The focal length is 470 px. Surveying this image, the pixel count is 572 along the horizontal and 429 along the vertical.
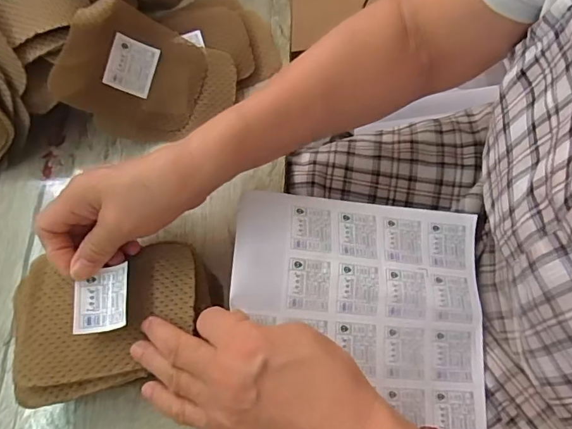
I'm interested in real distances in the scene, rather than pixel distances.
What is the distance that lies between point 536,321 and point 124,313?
0.849 feet

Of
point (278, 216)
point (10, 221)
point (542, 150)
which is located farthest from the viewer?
point (10, 221)

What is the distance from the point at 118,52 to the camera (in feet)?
1.348

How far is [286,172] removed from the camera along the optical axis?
0.435 metres

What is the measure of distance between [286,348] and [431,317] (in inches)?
6.13

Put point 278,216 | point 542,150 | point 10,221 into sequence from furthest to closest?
1. point 10,221
2. point 278,216
3. point 542,150

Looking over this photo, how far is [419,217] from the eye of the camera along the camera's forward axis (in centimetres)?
40.5

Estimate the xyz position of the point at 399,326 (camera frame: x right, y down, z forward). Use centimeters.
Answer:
(9.0, 8.8, 37.3)

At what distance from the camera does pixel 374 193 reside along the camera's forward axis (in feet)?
1.404

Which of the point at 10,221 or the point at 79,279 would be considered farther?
the point at 10,221

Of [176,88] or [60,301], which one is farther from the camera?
[176,88]

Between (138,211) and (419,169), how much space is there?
10.03 inches

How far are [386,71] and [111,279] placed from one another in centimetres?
25.7

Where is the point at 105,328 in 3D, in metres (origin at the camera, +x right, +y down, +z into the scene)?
(-0.123, 0.078, 0.331)

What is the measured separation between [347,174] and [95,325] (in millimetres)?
240

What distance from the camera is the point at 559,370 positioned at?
257mm

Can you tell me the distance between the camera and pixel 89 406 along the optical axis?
1.198 ft

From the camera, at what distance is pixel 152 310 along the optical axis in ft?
1.130

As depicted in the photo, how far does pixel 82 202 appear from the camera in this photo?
318 millimetres

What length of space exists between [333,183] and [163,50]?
198 millimetres

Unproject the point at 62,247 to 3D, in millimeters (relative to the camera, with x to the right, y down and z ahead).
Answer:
(-157, 23, 339)

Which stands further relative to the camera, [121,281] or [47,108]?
[47,108]

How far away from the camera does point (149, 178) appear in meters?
0.315
